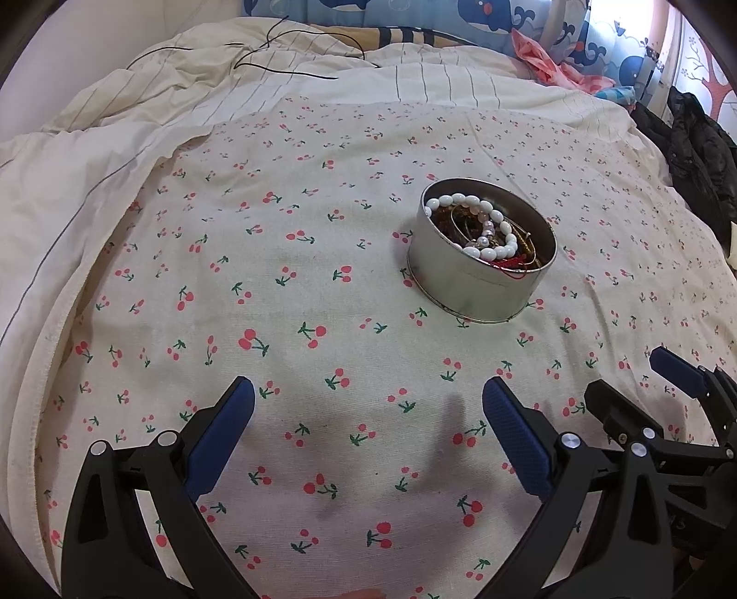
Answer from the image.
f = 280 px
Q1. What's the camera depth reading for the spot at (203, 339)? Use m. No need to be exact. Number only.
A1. 0.15

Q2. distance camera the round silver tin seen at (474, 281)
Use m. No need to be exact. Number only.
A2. 0.15

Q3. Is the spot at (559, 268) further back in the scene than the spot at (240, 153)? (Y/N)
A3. N

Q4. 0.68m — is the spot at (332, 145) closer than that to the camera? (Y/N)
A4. Y

